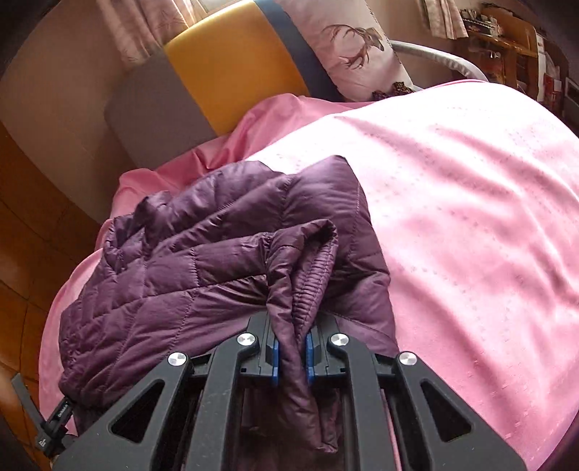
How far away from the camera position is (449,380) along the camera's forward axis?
85 mm

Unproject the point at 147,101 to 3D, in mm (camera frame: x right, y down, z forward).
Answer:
(-542, -538, 602)

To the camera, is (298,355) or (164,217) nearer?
(298,355)

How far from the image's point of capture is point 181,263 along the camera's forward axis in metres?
0.156

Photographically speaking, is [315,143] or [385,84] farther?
[385,84]

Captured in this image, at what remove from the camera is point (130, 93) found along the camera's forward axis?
56.3 centimetres

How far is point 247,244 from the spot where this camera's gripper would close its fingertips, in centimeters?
4.5

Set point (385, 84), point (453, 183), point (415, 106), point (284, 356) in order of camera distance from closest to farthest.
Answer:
point (284, 356)
point (453, 183)
point (415, 106)
point (385, 84)

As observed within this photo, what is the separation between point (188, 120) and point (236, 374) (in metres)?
0.874

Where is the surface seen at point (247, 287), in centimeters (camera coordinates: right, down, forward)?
(-2.4, 2.7, 12.8)

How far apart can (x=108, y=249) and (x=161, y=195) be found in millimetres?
126

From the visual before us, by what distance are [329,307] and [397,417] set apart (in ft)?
0.225

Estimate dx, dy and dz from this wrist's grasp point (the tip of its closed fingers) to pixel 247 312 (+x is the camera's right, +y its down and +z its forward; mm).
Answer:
(-24, 4, -9)

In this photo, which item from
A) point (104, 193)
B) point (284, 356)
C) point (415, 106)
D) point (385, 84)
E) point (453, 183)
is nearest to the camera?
point (284, 356)

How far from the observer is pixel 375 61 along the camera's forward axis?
524 millimetres

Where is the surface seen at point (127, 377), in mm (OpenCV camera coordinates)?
(-119, 101, 108)

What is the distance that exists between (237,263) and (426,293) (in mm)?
124

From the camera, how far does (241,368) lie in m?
0.068

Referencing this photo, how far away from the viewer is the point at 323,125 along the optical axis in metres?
0.254

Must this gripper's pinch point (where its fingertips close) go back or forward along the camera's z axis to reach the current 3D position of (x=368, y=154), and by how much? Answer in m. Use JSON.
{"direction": "forward", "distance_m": 0.068}

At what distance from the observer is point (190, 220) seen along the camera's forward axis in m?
0.201

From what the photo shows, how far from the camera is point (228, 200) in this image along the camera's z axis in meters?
0.189

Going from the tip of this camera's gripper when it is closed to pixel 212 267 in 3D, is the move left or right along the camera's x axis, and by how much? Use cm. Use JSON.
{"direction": "left", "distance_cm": 5.2}

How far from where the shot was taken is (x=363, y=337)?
0.324 feet

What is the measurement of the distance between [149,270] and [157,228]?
0.225 ft

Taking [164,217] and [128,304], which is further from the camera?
[164,217]

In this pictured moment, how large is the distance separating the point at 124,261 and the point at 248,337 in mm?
242
